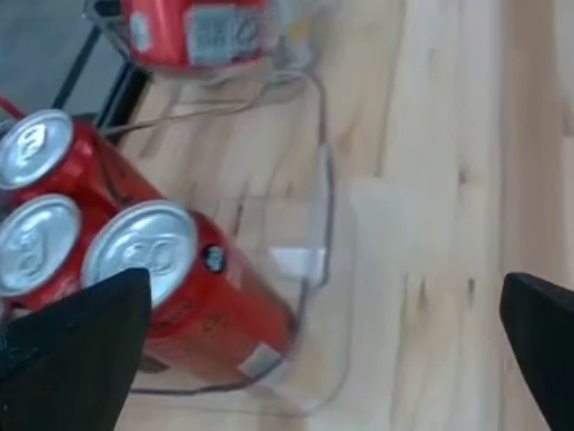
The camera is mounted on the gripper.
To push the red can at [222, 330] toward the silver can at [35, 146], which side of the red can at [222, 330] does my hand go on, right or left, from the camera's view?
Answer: right
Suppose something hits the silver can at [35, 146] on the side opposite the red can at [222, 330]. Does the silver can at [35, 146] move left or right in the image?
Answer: right
